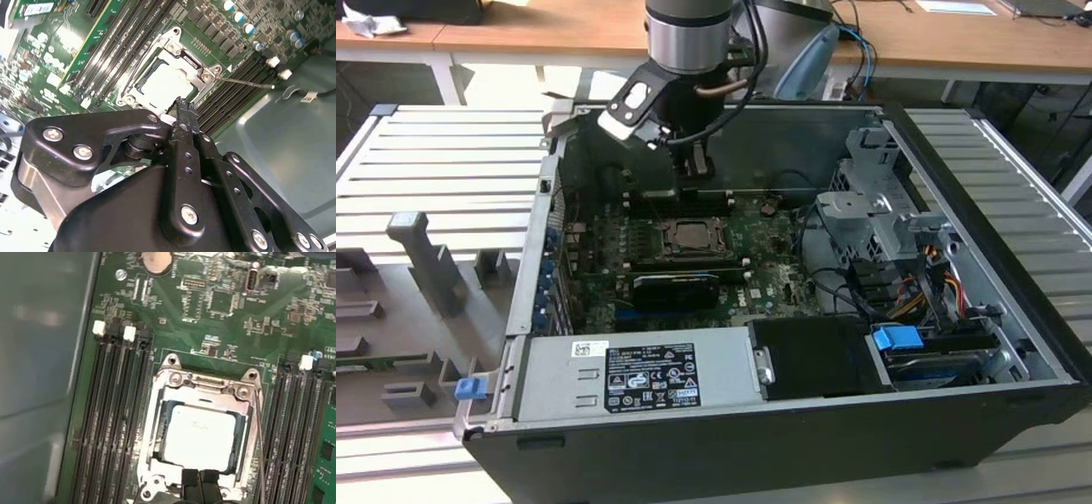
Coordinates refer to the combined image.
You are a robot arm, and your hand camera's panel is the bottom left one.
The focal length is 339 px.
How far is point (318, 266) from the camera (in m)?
0.231
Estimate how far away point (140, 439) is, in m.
0.232
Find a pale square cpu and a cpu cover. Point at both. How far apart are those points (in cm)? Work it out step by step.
Pale square cpu: at (200, 434), depth ≈ 22.4 cm
Cpu cover: at (205, 386), depth ≈ 22.7 cm
Difference across the image ≈ 3.1 cm
Depth difference = 22.7 - 22.4 = 0.3 cm
Total distance = sqrt(difference across the image^2 + depth difference^2) = sqrt(3.1^2 + 0.3^2) = 3.1 cm
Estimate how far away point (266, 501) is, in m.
0.227
